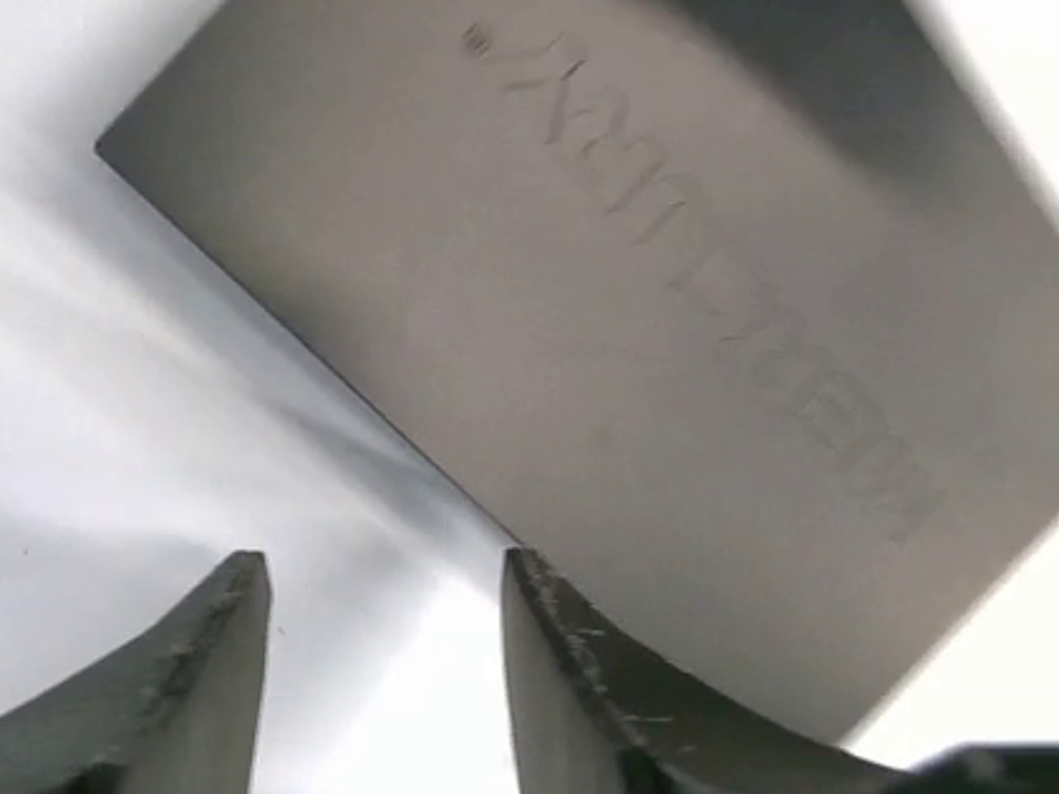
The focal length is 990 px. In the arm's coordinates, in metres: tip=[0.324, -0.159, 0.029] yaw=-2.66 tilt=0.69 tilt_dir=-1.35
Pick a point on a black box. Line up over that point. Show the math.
Black box: pixel (641, 278)
Spot straight below the gripper: (360, 541)
Offset right in the image ≈ 0.040 m
Offset up in the image ≈ 0.044 m
Image right, in the arm's axes = (cos(yaw), sin(yaw)) = (cos(-2.66), sin(-2.66)) = (-0.886, -0.463)
Image up, in the arm's axes = (-sin(yaw), cos(yaw)) = (0.463, -0.886)
Move = offset right × image right + offset up × image up = 0.040 × (-0.886, -0.463) + 0.044 × (0.463, -0.886) = (-0.015, -0.058) m
Target = tip + move = (0.324, -0.159) + (-0.015, -0.058) = (0.309, -0.217) m
Distance to move = √((-0.015)² + (-0.058)²) = 0.060 m
Lined up already (within 0.02 m)? 0.060 ≥ 0.02, so no
